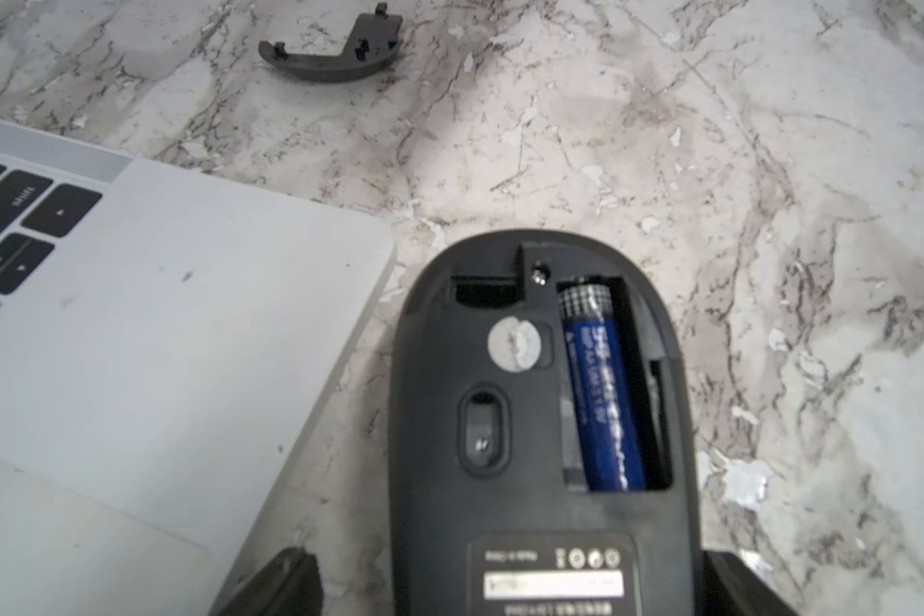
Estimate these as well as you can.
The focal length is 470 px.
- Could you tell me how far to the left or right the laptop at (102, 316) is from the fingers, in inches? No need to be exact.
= 4 to the left
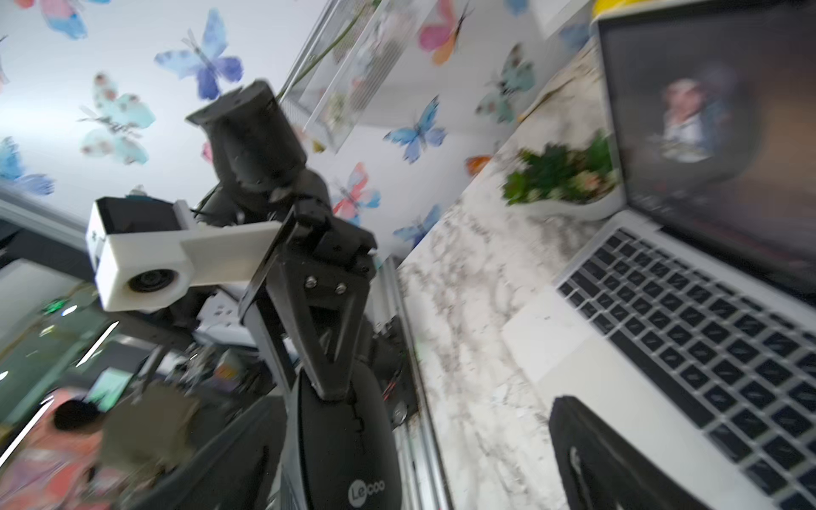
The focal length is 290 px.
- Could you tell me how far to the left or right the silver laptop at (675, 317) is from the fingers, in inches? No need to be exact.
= 10 to the right
